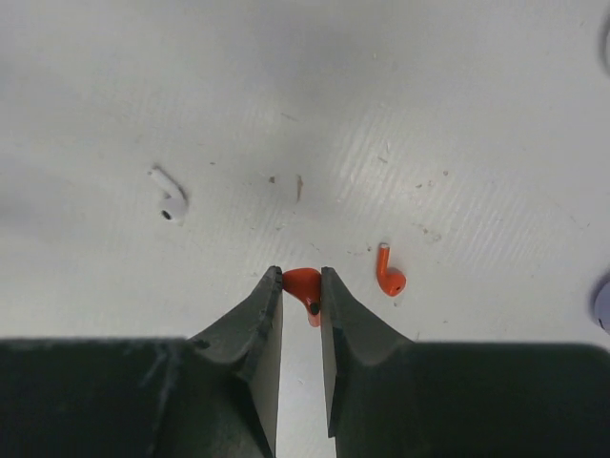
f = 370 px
<question>How far into the scene is the red earbud near (300, 283), counting from the camera?
[A] 110.9 centimetres [B] 28.9 centimetres [C] 14.8 centimetres [D] 56.6 centimetres</question>
<answer>C</answer>
<question>How far into the scene is the white earbud near (169, 202), counting from the camera?
[A] 39.1 centimetres [B] 21.1 centimetres [C] 11.3 centimetres</question>
<answer>B</answer>
<question>How far into the scene is the surface at (494, 339), counting from the camera?
[A] 45.0 centimetres [B] 25.0 centimetres</question>
<answer>B</answer>
<question>How far into the scene is the surface at (360, 324), counting from the camera?
[A] 8.8 centimetres [B] 3.6 centimetres [C] 5.6 centimetres</question>
<answer>A</answer>
<question>How far into the scene is the surface at (44, 136), counting from the camera?
[A] 20.7 centimetres [B] 39.2 centimetres</question>
<answer>A</answer>
<question>How far into the scene is the surface at (443, 253), counting from the camera?
[A] 12.6 centimetres [B] 23.1 centimetres</question>
<answer>B</answer>
<question>The surface at (163, 254) — depth?
[A] 7.8 centimetres [B] 16.0 centimetres [C] 22.9 centimetres [D] 11.1 centimetres</question>
<answer>C</answer>
